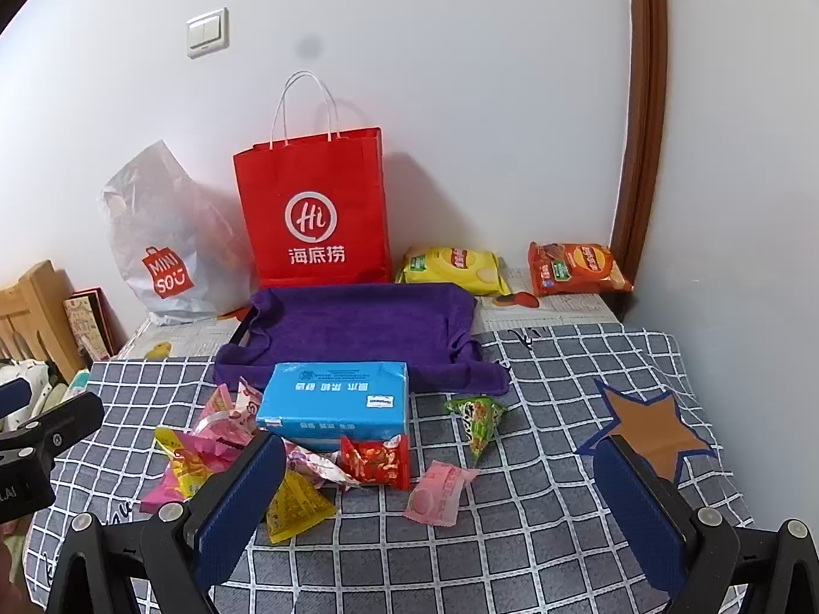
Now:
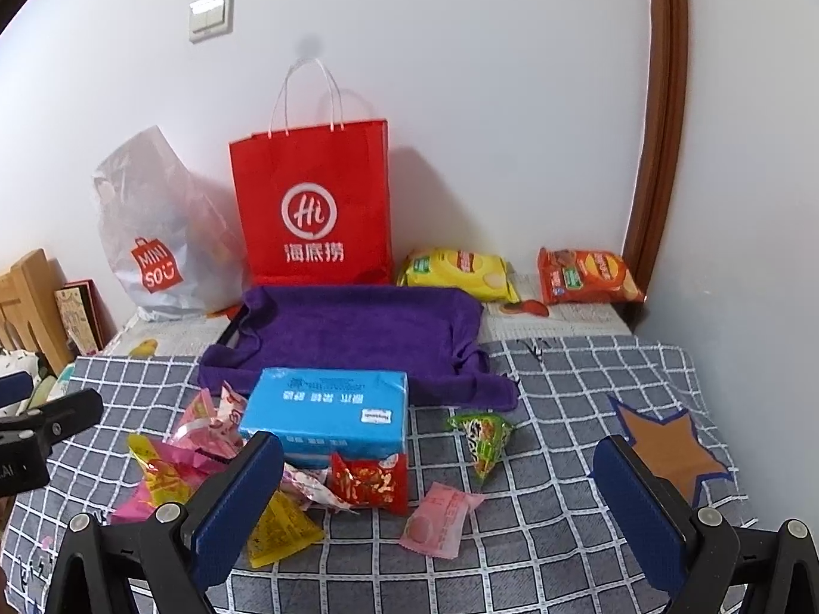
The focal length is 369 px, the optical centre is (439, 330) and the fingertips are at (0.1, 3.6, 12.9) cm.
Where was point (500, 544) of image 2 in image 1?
[494, 514]
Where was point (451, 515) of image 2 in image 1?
[449, 487]
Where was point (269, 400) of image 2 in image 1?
[282, 392]
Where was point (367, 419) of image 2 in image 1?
[372, 404]
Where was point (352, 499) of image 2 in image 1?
[360, 476]
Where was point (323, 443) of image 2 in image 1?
[333, 427]
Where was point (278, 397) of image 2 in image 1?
[291, 388]
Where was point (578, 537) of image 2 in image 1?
[565, 507]
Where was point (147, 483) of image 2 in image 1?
[174, 470]
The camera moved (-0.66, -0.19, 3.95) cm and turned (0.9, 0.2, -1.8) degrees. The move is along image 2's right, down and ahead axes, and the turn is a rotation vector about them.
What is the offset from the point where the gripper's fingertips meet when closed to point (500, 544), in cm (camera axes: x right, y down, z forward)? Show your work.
Match in image 1: (494, 514)
Lens distortion: too large to triangulate
Depth ≈ 26.5 cm
Right of the camera ≈ 5.0 cm
Down from the camera ≈ 17.7 cm
Offset = (right, down, depth) − fingertips = (5.0, 17.7, 26.5) − (0.1, 3.6, 12.9) = (4.9, 14.1, 13.6) cm
Between the fingers? no
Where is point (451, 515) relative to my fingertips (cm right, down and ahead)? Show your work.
Match in image 1: (449, 487)
Lens distortion: too large to triangulate
Depth ≈ 27.3 cm
Right of the camera ≈ 0.9 cm
Down from the camera ≈ 15.1 cm
Offset = (right, down, depth) − fingertips = (0.9, 15.1, 27.3) − (0.1, 3.6, 12.9) = (0.8, 11.5, 14.4) cm
Between the fingers? no
